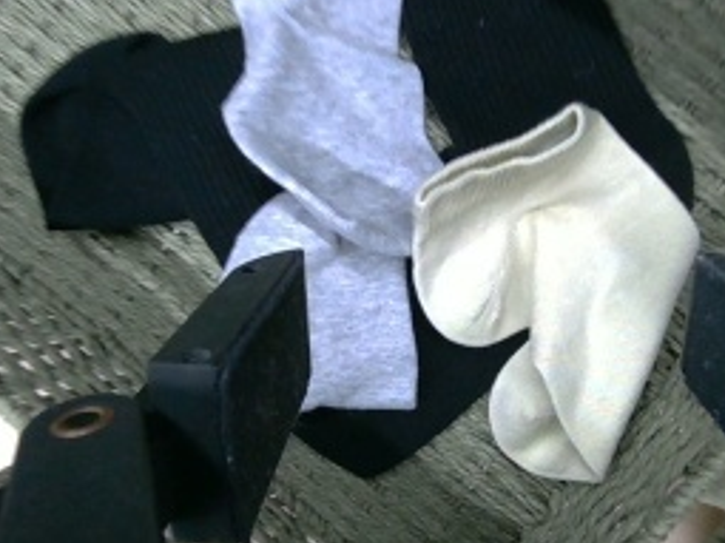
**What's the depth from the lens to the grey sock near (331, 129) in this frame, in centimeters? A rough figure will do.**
22

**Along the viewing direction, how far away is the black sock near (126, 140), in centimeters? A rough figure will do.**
25

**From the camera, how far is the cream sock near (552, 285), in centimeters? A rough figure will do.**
21

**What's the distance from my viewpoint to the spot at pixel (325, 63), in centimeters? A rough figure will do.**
22

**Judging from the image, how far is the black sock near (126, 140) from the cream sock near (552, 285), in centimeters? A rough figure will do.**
17

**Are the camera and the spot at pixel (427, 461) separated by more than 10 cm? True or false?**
True.

